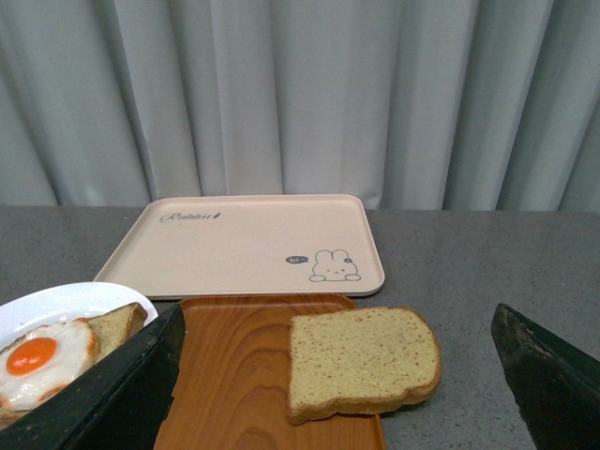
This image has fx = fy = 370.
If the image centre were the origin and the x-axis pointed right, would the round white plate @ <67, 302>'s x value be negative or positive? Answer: negative
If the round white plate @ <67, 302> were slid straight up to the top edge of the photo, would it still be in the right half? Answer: no
